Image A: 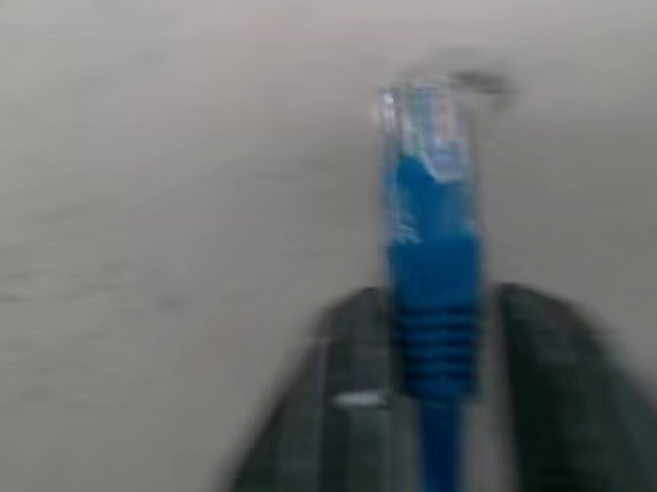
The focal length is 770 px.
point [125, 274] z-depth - 102 millimetres.
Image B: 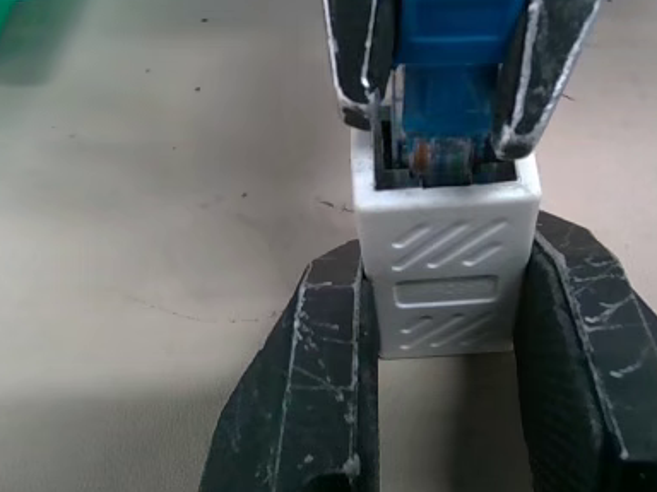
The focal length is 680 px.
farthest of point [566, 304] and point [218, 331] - Point [218, 331].
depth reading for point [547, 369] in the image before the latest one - 78 millimetres.
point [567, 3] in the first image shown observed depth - 107 millimetres.
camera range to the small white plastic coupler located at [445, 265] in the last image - 80 millimetres.
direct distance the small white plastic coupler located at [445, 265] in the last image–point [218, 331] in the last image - 36 millimetres.
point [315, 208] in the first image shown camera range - 104 millimetres.
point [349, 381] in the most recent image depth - 66 millimetres.
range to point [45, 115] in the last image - 130 millimetres.
